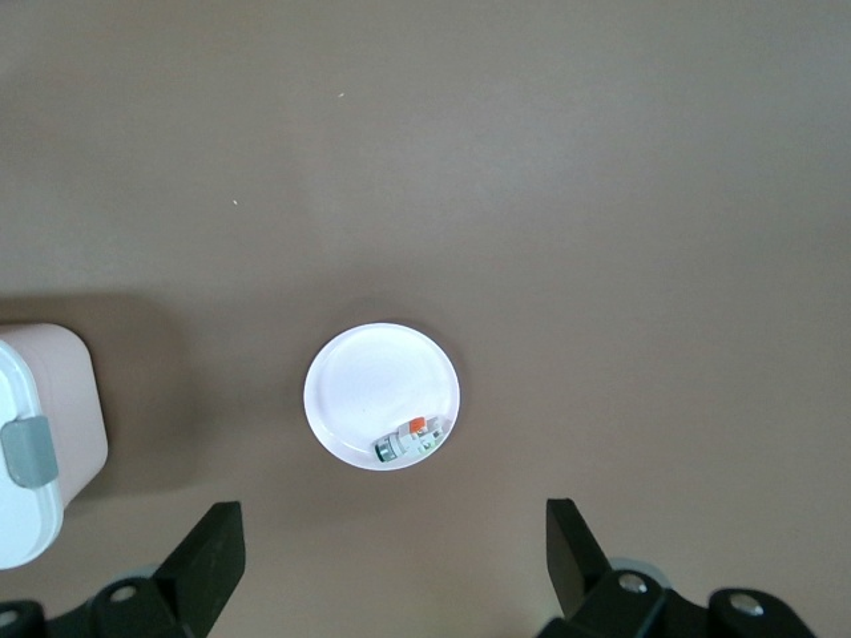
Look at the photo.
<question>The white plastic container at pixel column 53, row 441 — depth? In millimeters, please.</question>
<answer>502 millimetres</answer>
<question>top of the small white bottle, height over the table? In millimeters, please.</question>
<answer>33 millimetres</answer>
